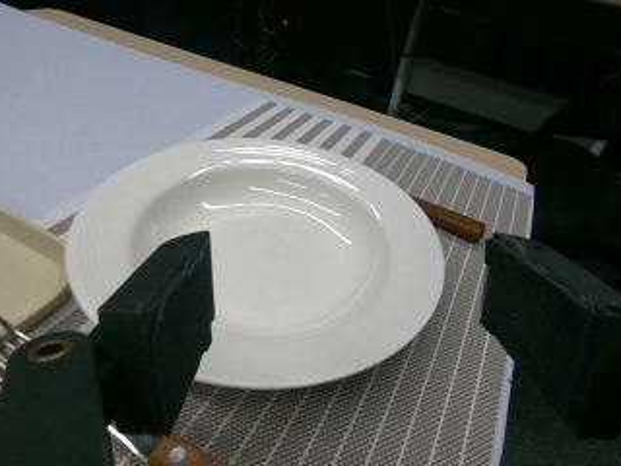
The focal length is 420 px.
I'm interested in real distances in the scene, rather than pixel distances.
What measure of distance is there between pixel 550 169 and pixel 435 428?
3.076 feet

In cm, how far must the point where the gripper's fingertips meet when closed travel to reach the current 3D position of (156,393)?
5.7

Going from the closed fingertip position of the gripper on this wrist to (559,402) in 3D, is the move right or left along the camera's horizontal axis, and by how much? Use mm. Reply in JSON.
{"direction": "right", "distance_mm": 33}

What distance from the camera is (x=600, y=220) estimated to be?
83.0 cm

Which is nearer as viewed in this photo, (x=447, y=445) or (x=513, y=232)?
(x=447, y=445)

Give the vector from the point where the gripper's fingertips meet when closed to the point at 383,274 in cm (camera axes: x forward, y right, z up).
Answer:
(13.1, 3.3, -1.6)

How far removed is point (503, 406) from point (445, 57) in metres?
1.706

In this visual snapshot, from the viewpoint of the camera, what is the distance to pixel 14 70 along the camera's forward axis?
455 mm

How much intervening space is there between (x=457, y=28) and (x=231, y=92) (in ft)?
4.704

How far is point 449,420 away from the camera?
0.207 m

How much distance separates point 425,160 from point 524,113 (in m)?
1.324

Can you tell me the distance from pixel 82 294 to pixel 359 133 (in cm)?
31.8

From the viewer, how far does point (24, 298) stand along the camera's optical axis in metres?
0.224

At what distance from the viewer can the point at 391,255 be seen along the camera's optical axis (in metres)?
0.253

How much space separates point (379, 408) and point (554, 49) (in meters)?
1.763

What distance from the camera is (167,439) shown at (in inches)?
6.86

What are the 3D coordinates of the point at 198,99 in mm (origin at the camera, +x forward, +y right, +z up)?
(455, -121, 144)

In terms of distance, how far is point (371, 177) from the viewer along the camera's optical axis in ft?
1.004

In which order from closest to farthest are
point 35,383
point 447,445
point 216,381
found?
point 35,383, point 216,381, point 447,445

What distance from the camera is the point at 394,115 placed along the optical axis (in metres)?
1.715

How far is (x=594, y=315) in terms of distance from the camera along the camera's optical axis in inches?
2.41

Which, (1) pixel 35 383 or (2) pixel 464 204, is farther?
(2) pixel 464 204

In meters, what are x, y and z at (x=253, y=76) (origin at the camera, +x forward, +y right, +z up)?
(0.592, -0.080, 0.220)

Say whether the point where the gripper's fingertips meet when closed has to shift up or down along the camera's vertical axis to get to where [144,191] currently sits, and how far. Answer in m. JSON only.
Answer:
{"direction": "up", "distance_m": 0.035}

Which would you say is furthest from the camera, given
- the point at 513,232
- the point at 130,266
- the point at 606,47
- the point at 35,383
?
the point at 606,47

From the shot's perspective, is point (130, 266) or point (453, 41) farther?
point (453, 41)

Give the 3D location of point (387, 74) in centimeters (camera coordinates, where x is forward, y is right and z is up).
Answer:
(184.3, 33.6, 69.4)
